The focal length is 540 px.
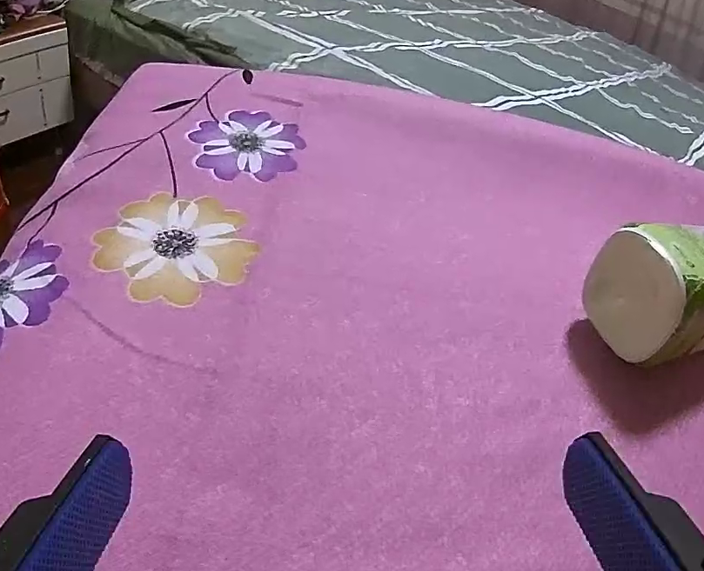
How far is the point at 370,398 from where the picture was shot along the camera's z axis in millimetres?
179

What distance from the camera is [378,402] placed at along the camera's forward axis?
178mm

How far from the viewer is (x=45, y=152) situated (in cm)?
161.6

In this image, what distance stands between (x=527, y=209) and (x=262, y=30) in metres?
1.039

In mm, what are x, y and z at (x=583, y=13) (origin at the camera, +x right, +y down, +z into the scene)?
(1320, -1550, 2558)

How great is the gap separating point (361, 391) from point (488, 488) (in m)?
0.054

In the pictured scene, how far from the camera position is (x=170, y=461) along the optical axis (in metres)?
0.149

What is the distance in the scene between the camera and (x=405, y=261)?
236 mm

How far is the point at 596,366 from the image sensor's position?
0.674ft

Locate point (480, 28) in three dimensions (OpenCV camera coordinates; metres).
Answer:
(0.413, -0.821, 1.534)

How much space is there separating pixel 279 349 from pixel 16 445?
3.86 inches

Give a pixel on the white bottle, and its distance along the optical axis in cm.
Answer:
(686,289), 17.3 cm

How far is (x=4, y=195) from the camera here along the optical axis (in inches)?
54.47

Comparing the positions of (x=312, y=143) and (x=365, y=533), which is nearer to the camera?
(x=365, y=533)

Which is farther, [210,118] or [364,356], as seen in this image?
[210,118]

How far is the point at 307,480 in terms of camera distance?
0.152 meters

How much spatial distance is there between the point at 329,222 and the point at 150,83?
0.176m

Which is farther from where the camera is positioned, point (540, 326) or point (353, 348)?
point (540, 326)
